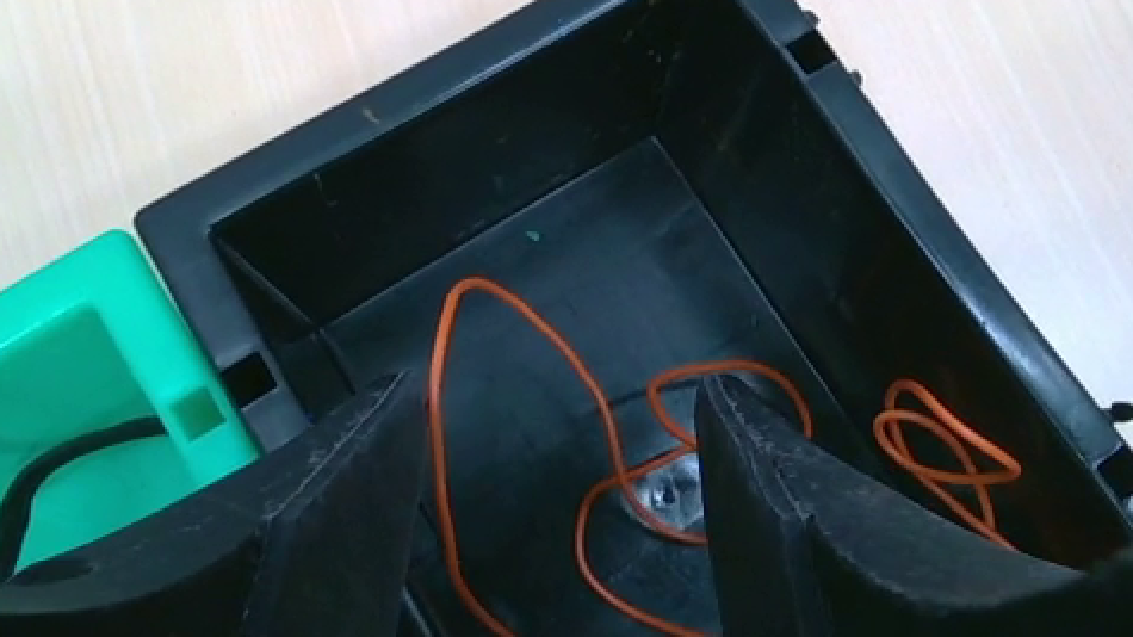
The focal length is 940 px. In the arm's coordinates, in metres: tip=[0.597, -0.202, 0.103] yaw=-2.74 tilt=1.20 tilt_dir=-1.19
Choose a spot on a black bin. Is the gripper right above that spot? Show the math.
Black bin: at (649, 153)
Where the gripper would land: (554, 451)
Gap right in the picture ≈ 0.024 m
Gap up in the picture ≈ 0.075 m
Picture right, in the arm's axes = (cos(yaw), sin(yaw)) = (cos(-2.74), sin(-2.74)) = (-0.920, -0.391)
Picture up, in the arm's axes = (-sin(yaw), cos(yaw)) = (0.391, -0.920)
Move = gap right · picture right + gap up · picture up = 0.024 · (-0.920, -0.391) + 0.075 · (0.391, -0.920) = (0.007, -0.078) m
Goal = tip + move = (0.597, -0.202) + (0.007, -0.078) = (0.604, -0.280) m
Distance to move = √(0.007² + (-0.078)²) = 0.078 m
Lined up (within 0.02 m)? 0.078 ≥ 0.02, so no
